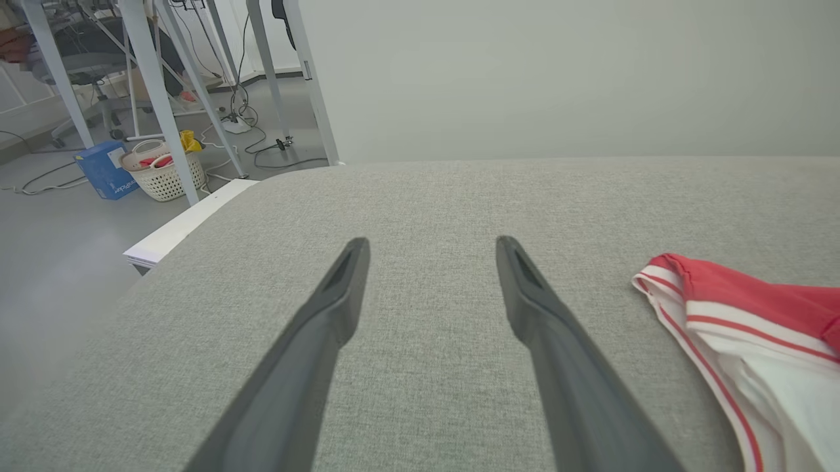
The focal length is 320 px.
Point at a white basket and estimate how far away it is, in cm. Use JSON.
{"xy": [159, 181], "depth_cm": 116.9}
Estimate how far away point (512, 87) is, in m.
0.564
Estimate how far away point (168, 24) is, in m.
1.010
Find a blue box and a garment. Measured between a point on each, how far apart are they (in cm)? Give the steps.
Blue box: at (97, 159), depth ≈ 120.4 cm
Garment: at (753, 328), depth ≈ 16.3 cm
Gap across the image ≈ 148.3 cm
Depth gap = 120.4 − 16.3 = 104.1 cm
Straight-line distance = √(gap across the image² + depth gap²) = √(148.3² + 104.1²) = 181.2 cm
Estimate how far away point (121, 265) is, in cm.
95.4
